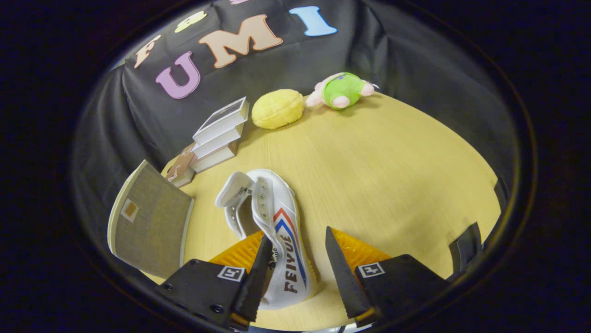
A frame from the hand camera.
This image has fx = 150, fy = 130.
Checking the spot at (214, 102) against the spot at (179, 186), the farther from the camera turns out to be the spot at (214, 102).
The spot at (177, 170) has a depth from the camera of 43 cm.
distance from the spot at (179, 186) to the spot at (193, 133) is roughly 58 cm
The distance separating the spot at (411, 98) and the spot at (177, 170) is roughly 133 cm.
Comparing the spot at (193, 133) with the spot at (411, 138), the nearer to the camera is the spot at (411, 138).
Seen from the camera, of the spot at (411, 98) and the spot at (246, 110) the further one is the spot at (411, 98).
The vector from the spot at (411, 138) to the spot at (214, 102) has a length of 96 cm.
